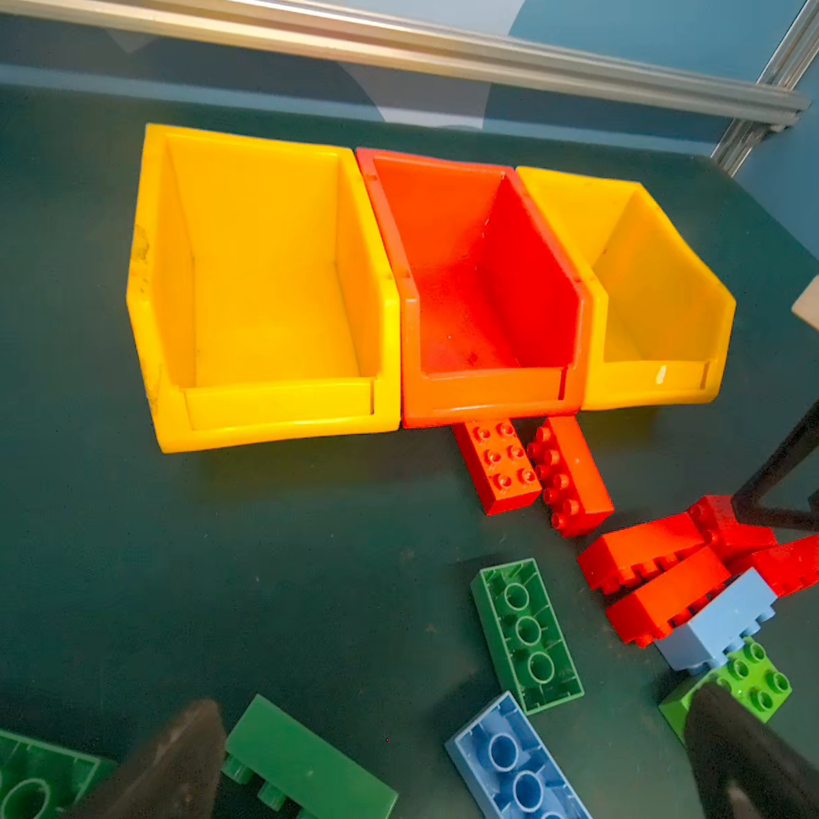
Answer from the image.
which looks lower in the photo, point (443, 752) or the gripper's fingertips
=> In the photo, point (443, 752) appears lower than the gripper's fingertips.
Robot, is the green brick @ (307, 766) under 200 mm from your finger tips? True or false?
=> true
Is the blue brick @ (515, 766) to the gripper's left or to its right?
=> Going by the photo, right.
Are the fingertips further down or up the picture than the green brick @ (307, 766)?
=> In the picture, the fingertips appear further up.
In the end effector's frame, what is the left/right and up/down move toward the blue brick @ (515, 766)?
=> Shift 1.3 in to the right and 4.4 in down.
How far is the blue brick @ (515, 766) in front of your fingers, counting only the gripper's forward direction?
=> Roughly 2.2 in ahead of the tips.
